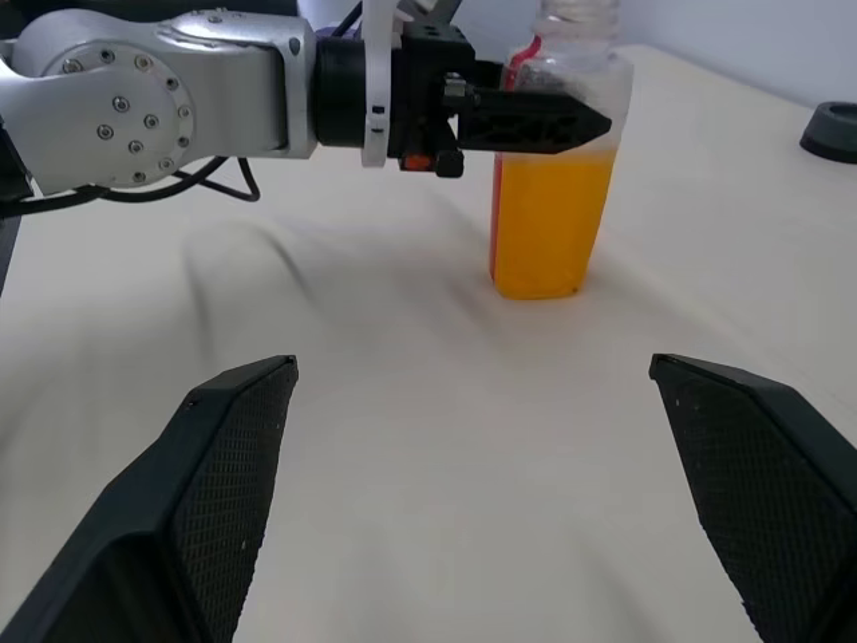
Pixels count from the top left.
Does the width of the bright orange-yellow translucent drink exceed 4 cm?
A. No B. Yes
B. Yes

